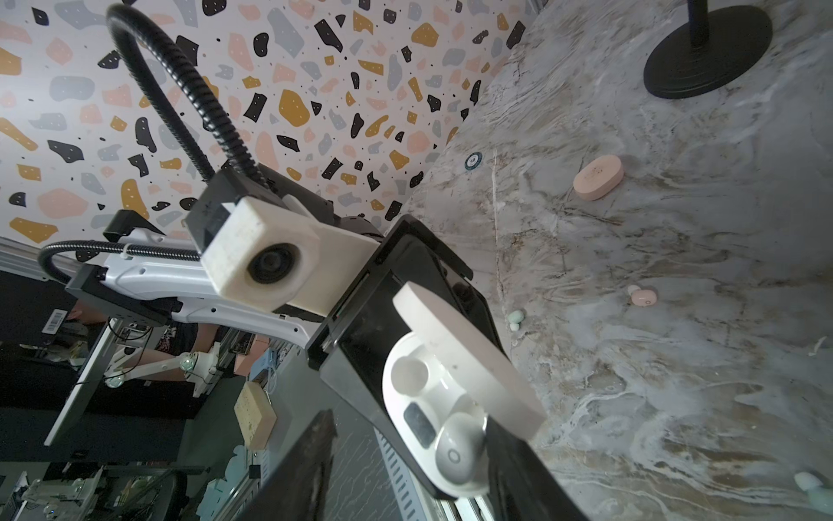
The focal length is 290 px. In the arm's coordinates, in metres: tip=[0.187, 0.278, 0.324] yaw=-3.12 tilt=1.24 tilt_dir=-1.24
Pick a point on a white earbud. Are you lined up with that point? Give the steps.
White earbud: pixel (461, 443)
Going straight down, the gripper lands at: (441, 431)
Offset right in the image ≈ 0.007 m
Offset up in the image ≈ -0.004 m
Image right, in the arm's axes = (cos(yaw), sin(yaw)) = (cos(-3.12), sin(-3.12)) = (-1.000, -0.022)
Image up, in the arm's axes = (-sin(yaw), cos(yaw)) = (0.022, -1.000)
Move = offset right × image right + offset up × image up = 0.007 × (-1.000, -0.022) + (-0.004) × (0.022, -1.000) = (-0.007, 0.004) m
New position = tip + move = (0.187, 0.278) + (-0.007, 0.004) = (0.180, 0.282) m
Distance to move = √((-0.007)² + 0.004²) = 0.008 m
Lined up (within 0.02 m)? 0.008 < 0.02, so yes
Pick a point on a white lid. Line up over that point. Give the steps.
White lid: pixel (475, 362)
Going straight down, the gripper lands at: (441, 431)
Offset right in the image ≈ 0.032 m
Offset up in the image ≈ 0.009 m
Image right, in the arm's axes = (cos(yaw), sin(yaw)) = (cos(-3.12), sin(-3.12)) = (-1.000, -0.022)
Image up, in the arm's axes = (-sin(yaw), cos(yaw)) = (0.022, -1.000)
Move = offset right × image right + offset up × image up = 0.032 × (-1.000, -0.022) + 0.009 × (0.022, -1.000) = (-0.032, -0.010) m
New position = tip + move = (0.187, 0.278) + (-0.032, -0.010) = (0.155, 0.268) m
Distance to move = √((-0.032)² + (-0.010)²) = 0.034 m
Lined up before moving (within 0.02 m)? 0.034 ≥ 0.02, so no
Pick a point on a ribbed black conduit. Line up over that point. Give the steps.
Ribbed black conduit: pixel (152, 252)
Going straight down, the gripper lands at: (441, 431)
Offset right in the image ≈ -0.283 m
Offset up in the image ≈ 0.172 m
Image right, in the arm's axes = (cos(yaw), sin(yaw)) = (cos(-3.12), sin(-3.12)) = (-1.000, -0.022)
Image up, in the arm's axes = (-sin(yaw), cos(yaw)) = (0.022, -1.000)
Move = offset right × image right + offset up × image up = -0.283 × (-1.000, -0.022) + 0.172 × (0.022, -1.000) = (0.287, -0.166) m
New position = tip + move = (0.187, 0.278) + (0.287, -0.166) = (0.474, 0.112) m
Distance to move = √(0.287² + (-0.166)²) = 0.332 m
Lined up before moving (within 0.02 m)? 0.332 ≥ 0.02, so no
